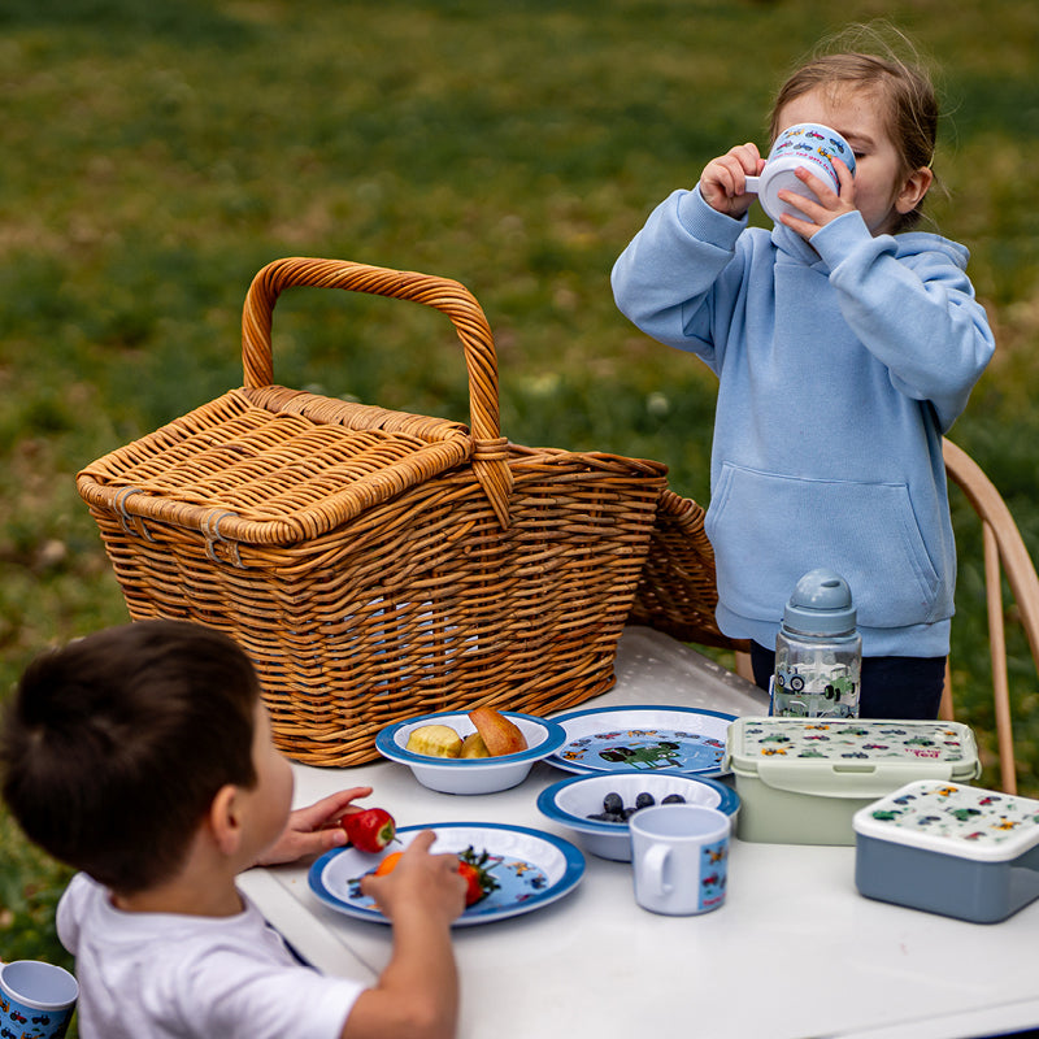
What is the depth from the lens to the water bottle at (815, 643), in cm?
236.2
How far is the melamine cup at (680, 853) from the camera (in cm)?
214.7
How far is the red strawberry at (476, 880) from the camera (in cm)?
218.4
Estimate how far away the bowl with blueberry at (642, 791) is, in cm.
229.0
